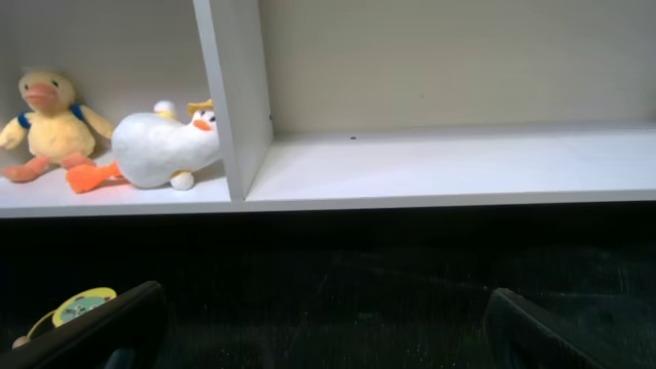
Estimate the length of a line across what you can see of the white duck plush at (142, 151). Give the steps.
Real size ≈ 7.5 cm
Edge pixels: (141, 113), (144, 187)
Apparent size = √((144 - 141)² + (187 - 113)²) = 74 px
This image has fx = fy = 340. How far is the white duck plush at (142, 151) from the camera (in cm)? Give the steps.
Distance from the camera = focal length · real size / apparent size = 340 · 7.5 / 74 = 34.5 cm
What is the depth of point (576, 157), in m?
0.36
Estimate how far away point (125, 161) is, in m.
0.33
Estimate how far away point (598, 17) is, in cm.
38.8
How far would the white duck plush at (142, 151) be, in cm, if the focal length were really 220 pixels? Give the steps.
Distance from the camera = focal length · real size / apparent size = 220 · 7.5 / 74 = 22.3 cm
